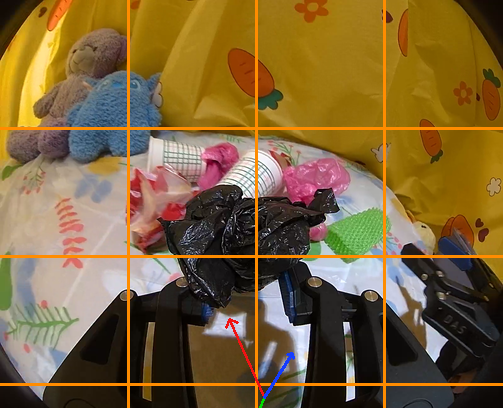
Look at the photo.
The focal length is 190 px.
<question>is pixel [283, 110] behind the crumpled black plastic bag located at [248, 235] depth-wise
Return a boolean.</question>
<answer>True</answer>
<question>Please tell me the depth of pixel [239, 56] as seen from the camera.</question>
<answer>0.319 m</answer>
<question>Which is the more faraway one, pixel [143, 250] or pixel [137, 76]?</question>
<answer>Pixel [137, 76]</answer>
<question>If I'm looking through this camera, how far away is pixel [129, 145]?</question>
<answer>0.267 m</answer>
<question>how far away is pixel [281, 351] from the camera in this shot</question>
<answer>0.118 m</answer>
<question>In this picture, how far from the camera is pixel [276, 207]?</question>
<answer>0.096 m</answer>
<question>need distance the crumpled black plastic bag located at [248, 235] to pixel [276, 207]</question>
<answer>0.022 m</answer>
